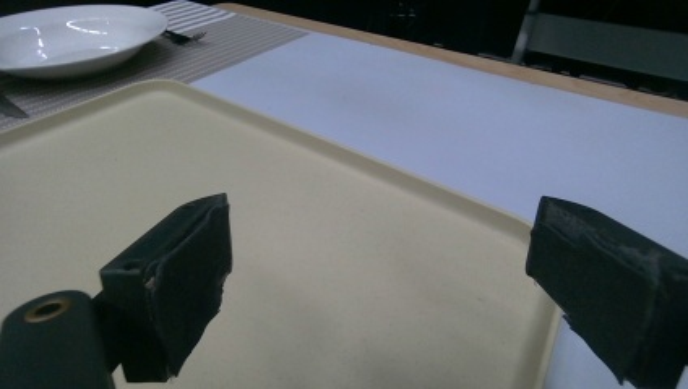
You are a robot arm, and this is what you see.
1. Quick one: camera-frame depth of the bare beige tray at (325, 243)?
202 millimeters
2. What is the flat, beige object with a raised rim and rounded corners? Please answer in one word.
Tray
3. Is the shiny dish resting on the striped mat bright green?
No, it is white.
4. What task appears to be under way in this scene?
Possibly setting or clearing a table.
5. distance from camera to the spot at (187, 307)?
70 millimeters
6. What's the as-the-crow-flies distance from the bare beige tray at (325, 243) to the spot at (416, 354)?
76 millimeters
